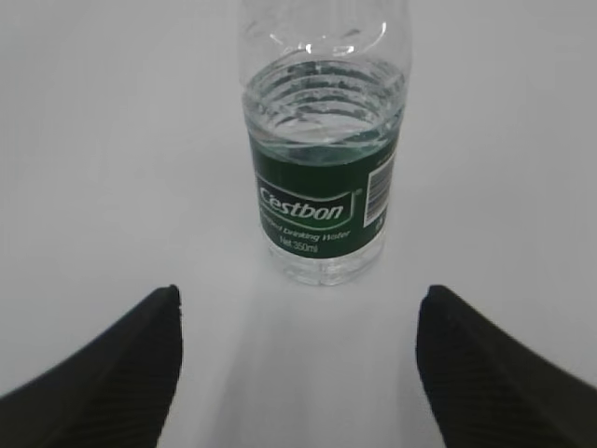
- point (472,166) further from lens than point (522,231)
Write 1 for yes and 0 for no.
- 1
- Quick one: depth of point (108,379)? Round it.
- about 8cm
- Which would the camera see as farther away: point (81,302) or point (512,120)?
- point (512,120)
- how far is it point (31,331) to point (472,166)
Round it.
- about 24cm
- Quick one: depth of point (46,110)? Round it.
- about 32cm
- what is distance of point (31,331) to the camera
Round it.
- about 21cm
